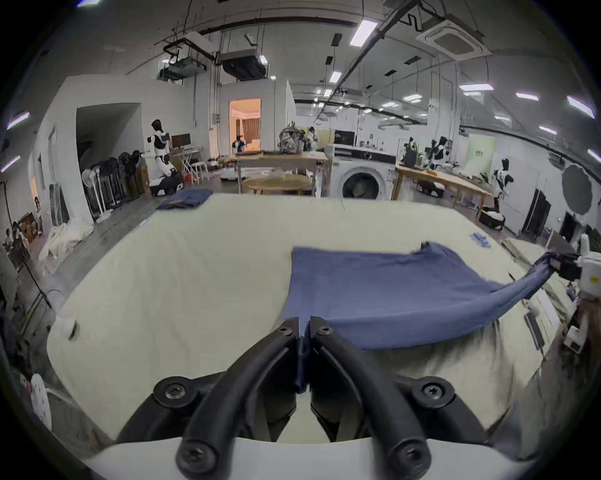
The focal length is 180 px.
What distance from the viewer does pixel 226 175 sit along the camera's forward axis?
3.543 metres

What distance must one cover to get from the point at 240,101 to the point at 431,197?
663.8 centimetres

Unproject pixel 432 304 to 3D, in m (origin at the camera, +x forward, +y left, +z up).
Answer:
(0.346, -0.326, -0.160)

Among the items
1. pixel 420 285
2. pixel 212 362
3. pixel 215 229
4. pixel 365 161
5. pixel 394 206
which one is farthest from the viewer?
pixel 365 161

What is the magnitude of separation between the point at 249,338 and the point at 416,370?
1.067ft

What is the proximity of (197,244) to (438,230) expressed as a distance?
3.317ft

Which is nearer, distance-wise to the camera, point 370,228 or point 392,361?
point 392,361

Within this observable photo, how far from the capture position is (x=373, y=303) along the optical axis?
364 mm

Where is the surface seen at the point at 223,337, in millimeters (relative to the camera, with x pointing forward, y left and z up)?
(281, 145, -182)

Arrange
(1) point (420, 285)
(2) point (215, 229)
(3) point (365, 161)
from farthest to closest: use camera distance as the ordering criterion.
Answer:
(3) point (365, 161) → (2) point (215, 229) → (1) point (420, 285)

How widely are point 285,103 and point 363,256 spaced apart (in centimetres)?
631.9

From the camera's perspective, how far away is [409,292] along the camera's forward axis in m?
0.387

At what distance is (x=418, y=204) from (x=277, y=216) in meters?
0.946

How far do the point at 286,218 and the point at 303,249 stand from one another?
22.9cm

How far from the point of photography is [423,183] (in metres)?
3.779

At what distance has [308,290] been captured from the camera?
397 mm

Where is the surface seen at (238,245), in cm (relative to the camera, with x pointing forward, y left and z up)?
(52.4, 19.1, -1.4)

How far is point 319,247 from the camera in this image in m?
0.544

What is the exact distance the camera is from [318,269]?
457 mm

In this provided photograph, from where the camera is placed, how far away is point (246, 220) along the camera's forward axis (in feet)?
2.178

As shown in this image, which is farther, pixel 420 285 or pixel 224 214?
pixel 224 214

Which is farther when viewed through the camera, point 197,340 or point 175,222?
point 175,222

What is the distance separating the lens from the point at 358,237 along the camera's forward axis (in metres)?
0.608
